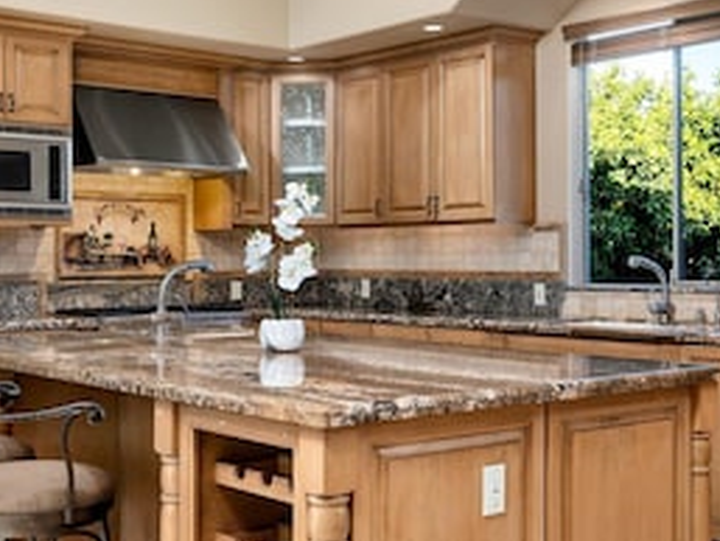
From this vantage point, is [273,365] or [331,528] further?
[273,365]

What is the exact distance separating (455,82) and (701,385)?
3.44 m

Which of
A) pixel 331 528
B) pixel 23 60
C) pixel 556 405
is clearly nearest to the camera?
pixel 331 528

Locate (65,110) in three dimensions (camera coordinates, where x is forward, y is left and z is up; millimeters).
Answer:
(5990, 1532, 839)

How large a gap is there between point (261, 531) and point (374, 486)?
0.63m

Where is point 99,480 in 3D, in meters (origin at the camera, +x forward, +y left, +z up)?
(2.93, 0.66, -0.54)

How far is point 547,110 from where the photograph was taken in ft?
20.1

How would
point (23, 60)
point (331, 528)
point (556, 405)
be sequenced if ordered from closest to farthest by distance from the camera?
point (331, 528), point (556, 405), point (23, 60)

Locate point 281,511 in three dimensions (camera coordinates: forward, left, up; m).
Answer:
(2.96, 0.20, -0.63)

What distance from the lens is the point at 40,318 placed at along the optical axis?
6241mm

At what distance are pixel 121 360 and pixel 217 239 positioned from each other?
3.92 metres

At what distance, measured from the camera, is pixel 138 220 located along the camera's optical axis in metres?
6.93

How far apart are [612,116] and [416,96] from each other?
1.17m

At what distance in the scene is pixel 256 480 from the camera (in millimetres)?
2587

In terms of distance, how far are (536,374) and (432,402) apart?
0.56 meters

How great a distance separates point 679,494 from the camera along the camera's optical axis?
3.01 meters

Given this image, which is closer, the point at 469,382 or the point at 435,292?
the point at 469,382

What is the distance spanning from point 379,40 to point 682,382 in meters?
3.81

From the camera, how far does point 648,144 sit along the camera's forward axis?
5.68 m

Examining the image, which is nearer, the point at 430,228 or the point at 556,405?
the point at 556,405

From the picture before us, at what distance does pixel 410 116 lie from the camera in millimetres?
6456

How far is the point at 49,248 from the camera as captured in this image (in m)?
6.47

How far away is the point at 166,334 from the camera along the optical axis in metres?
4.31
